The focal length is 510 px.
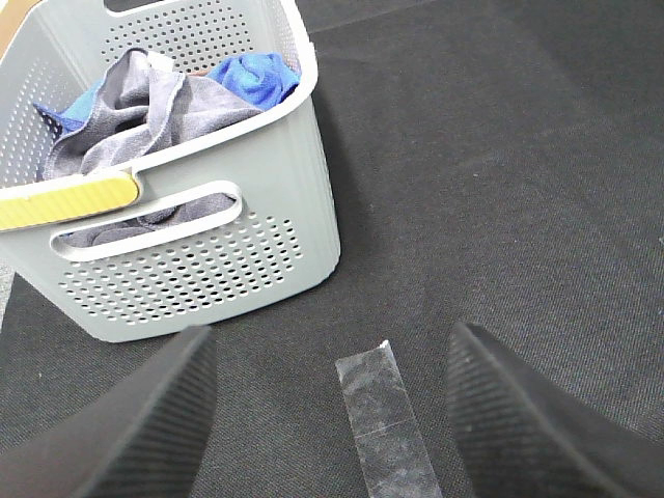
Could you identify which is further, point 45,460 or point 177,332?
point 177,332

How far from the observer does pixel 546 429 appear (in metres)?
0.08

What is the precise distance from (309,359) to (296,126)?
0.19 metres

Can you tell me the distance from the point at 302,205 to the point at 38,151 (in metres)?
0.27

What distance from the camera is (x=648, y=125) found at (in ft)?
1.67

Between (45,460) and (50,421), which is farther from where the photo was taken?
(50,421)

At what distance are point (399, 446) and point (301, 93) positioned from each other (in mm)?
245

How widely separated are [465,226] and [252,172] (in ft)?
0.73

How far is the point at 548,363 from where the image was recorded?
0.37 meters

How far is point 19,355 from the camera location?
458 millimetres

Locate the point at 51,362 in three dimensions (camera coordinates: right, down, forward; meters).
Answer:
(-0.241, 0.118, 0.448)

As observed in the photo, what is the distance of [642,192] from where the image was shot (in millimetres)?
456

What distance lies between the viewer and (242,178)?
328 millimetres

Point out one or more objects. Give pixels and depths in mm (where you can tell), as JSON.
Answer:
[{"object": "grey perforated basket", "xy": [198, 260], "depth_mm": 377}, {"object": "small bright blue cloth", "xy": [254, 78], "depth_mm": 512}, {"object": "yellow band", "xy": [67, 198]}, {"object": "clear tape strip", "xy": [384, 425]}, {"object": "towel", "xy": [136, 115], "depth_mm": 468}]

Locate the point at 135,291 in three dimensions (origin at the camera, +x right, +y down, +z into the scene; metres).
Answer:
(-0.148, 0.049, 0.391)

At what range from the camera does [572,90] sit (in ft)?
1.84

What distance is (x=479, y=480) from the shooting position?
10.2 centimetres

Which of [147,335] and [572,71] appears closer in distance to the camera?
[147,335]
